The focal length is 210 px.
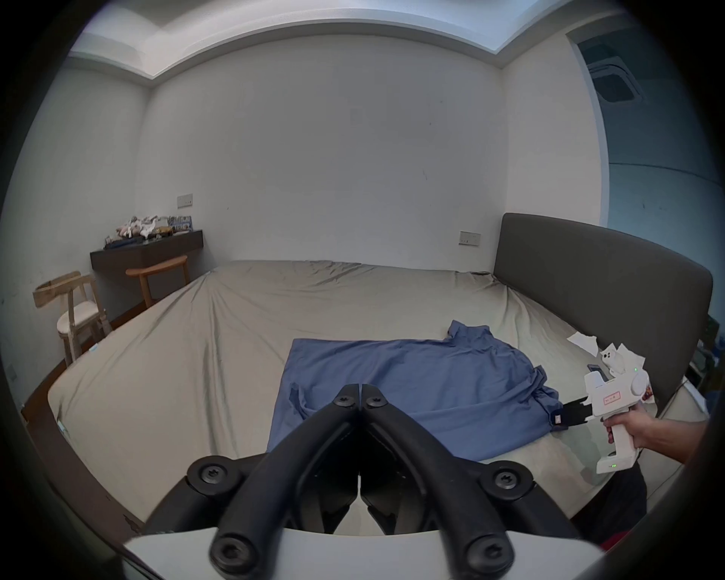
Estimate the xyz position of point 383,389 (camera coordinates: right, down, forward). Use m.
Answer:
(0.046, 0.216, 0.438)

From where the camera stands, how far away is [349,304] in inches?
33.25

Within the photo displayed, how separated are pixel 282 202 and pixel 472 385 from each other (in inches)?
55.94

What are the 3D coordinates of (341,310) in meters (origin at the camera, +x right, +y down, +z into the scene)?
(-0.079, 0.073, 0.788)

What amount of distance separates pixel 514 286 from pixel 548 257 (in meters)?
0.352

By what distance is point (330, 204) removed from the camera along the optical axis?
1.308 m

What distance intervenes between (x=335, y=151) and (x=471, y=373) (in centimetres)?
138.5

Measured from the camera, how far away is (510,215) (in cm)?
121.3

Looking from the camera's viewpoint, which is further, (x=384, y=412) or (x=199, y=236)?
(x=199, y=236)

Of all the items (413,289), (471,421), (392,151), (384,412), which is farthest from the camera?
(392,151)

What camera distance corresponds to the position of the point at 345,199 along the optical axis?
1302mm

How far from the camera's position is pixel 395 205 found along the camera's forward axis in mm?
1326

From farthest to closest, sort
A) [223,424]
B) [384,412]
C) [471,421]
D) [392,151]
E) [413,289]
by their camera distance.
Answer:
1. [392,151]
2. [413,289]
3. [471,421]
4. [223,424]
5. [384,412]

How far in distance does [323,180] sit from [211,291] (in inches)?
36.84

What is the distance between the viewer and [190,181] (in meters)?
1.157

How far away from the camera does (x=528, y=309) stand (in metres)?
0.894

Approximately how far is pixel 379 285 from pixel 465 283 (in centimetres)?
55.9

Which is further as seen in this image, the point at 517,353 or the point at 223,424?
the point at 517,353

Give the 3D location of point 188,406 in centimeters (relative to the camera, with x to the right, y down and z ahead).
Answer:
(-35.5, 23.5, 30.2)

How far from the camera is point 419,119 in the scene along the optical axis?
3.639 feet

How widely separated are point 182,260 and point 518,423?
1636 mm

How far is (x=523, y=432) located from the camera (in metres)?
0.299

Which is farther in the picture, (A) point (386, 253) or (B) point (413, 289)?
(A) point (386, 253)
